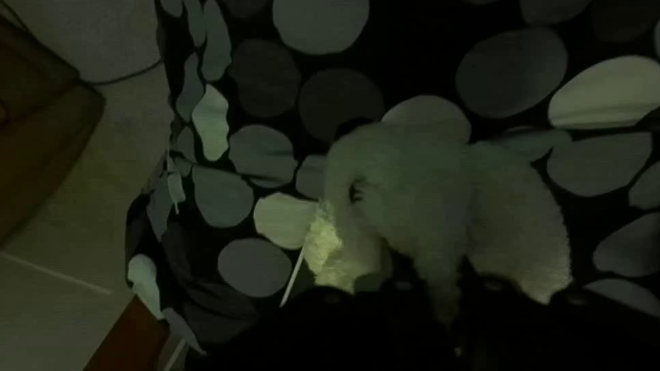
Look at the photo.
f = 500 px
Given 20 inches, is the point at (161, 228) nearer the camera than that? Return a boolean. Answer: False
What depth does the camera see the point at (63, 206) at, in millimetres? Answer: 1760 millimetres
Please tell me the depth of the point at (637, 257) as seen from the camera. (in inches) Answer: 19.2 inches
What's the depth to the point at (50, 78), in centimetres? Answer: 132.6 centimetres
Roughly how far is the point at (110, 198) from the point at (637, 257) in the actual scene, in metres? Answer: 1.606 metres
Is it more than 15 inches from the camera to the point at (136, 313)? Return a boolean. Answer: True
